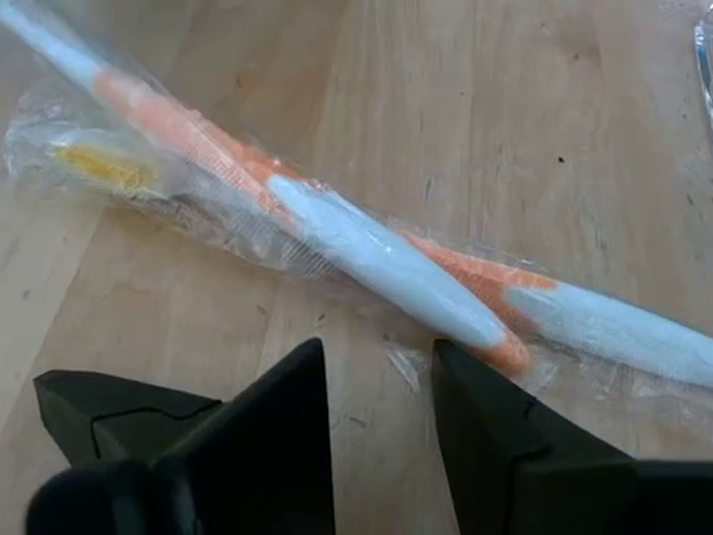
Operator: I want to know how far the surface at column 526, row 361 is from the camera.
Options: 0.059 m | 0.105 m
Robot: 0.105 m
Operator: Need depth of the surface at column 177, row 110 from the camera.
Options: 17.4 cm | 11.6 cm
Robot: 11.6 cm
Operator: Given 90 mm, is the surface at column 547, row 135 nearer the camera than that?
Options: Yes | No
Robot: No
